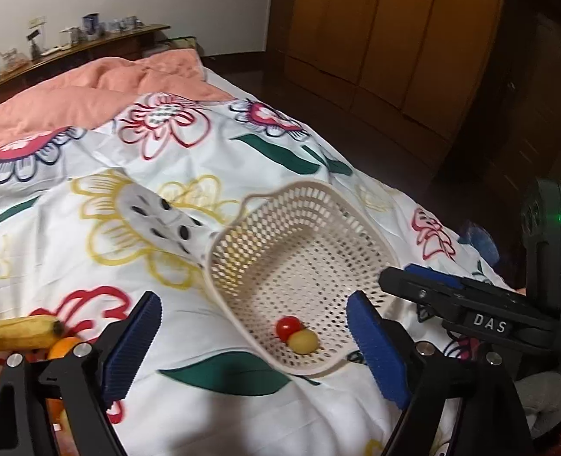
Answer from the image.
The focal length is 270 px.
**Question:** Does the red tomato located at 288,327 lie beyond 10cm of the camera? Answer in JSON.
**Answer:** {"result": true}

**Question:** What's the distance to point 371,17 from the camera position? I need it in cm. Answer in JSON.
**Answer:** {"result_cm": 127.5}

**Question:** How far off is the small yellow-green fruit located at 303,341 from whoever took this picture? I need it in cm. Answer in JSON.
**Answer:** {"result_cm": 24.6}

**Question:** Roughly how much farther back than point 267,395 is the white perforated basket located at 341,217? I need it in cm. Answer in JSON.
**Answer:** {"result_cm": 14.7}

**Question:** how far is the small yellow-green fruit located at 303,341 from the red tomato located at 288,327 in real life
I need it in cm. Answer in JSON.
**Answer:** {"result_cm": 2.5}

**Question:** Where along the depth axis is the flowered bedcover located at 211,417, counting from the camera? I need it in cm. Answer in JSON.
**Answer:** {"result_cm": 12.3}

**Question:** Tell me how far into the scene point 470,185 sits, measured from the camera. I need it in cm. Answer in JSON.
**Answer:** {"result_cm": 164.0}

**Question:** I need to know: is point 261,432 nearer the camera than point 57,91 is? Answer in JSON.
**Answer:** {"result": true}

